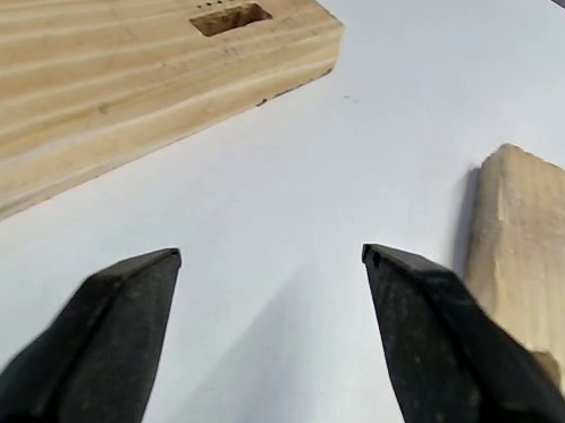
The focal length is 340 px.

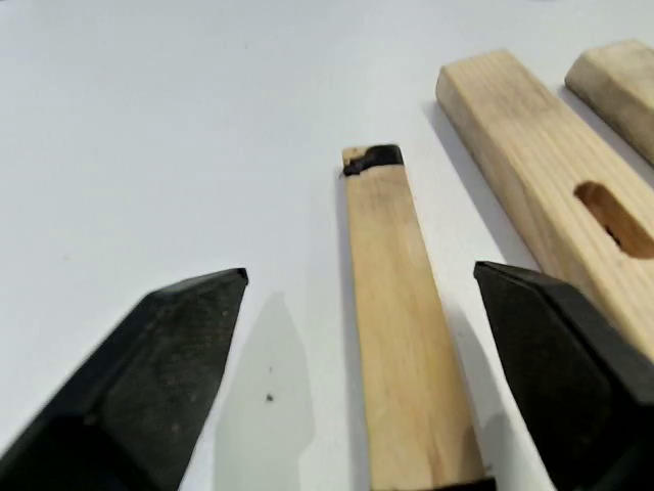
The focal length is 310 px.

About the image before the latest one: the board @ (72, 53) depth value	14.0 cm.
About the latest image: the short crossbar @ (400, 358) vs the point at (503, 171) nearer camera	The short crossbar @ (400, 358).
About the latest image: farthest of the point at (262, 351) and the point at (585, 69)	The point at (585, 69).
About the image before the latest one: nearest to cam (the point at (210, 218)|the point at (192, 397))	The point at (192, 397).
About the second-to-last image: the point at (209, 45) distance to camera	15.8 cm.
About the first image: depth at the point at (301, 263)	13.7 cm.
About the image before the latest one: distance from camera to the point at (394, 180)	16.5 cm.
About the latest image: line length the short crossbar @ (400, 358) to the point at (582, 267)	6.7 cm.
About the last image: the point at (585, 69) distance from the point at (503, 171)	9.7 cm.
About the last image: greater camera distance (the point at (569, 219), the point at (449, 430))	The point at (569, 219).
